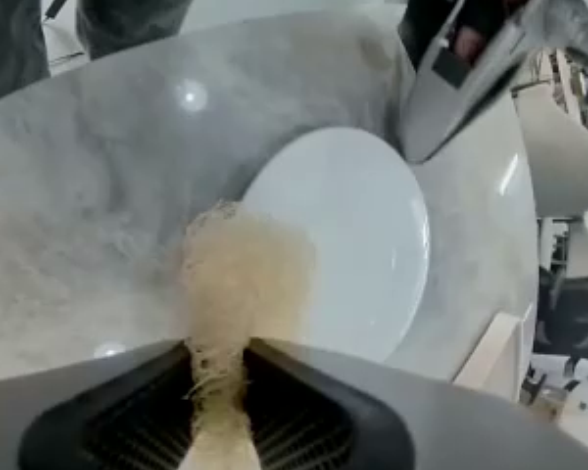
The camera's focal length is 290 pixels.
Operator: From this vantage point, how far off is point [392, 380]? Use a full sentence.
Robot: The z-distance from the camera to point [392, 380] is 77 millimetres.
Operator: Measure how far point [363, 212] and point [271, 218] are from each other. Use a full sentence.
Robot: The actual distance between point [363, 212] and point [271, 218] is close to 67 millimetres.
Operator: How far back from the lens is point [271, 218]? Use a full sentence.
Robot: Judging by eye, point [271, 218] is 144 millimetres from the camera.
